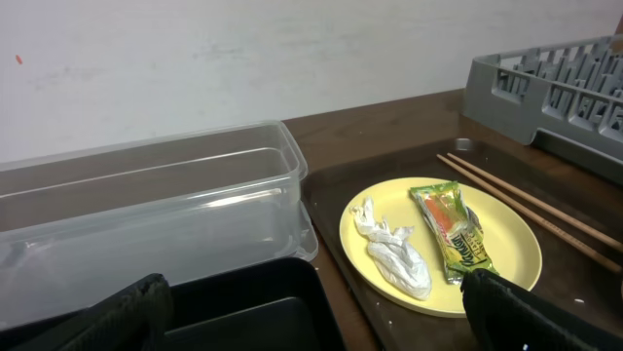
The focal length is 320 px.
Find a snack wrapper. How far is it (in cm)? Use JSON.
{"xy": [451, 218], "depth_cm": 34.3}
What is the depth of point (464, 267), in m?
0.282
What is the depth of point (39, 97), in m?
0.480
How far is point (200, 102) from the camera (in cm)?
55.8
